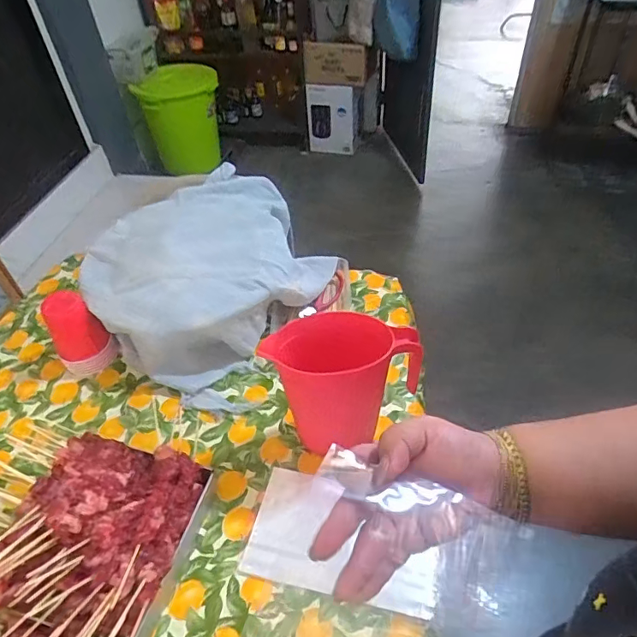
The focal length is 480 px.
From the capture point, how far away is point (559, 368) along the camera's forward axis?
5.858 feet

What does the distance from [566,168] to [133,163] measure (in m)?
2.095

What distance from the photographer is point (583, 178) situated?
8.031ft

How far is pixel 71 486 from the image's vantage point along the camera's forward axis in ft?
2.064

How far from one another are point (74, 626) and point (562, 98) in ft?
8.920

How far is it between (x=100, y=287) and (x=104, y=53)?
1782 mm

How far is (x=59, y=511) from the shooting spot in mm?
604

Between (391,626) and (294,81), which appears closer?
(391,626)

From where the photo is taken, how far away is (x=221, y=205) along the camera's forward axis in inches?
39.04

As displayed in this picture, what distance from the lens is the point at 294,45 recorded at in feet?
8.168

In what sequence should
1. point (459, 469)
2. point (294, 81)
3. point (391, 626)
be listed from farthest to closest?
point (294, 81), point (391, 626), point (459, 469)

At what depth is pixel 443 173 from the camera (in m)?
2.473

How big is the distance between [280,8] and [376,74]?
57.8 centimetres

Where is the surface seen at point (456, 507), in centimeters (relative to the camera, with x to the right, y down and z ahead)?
(9.7, 13.2, 34.0)

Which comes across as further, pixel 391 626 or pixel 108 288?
pixel 108 288

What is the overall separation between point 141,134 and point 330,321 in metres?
2.085

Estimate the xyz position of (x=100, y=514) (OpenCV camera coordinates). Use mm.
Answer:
(-281, 254, 625)

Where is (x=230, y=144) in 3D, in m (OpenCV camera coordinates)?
(-0.439, -0.872, 2.425)

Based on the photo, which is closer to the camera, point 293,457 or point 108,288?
point 293,457

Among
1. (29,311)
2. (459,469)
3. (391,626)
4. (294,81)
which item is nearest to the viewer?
(459,469)

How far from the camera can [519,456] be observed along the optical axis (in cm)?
36.0

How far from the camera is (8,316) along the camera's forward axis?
39.63 inches

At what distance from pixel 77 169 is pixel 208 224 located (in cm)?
162.6
